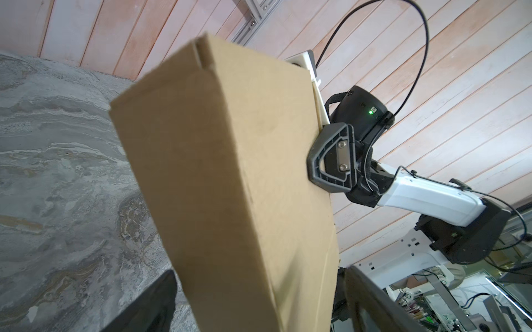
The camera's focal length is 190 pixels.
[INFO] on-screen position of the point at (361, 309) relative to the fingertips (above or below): below
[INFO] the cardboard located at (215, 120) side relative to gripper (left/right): left
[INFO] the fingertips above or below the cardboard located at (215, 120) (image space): below
